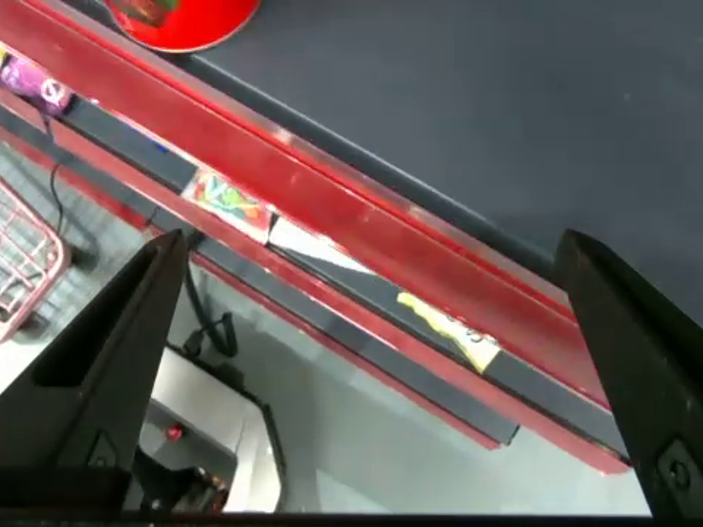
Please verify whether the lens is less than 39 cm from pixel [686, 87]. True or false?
True.
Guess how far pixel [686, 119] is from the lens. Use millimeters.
200
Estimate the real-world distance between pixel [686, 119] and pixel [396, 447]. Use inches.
37.3
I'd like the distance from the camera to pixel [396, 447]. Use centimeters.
103.2
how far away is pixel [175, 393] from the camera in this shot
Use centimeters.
89.5
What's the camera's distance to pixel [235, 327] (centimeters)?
104.6
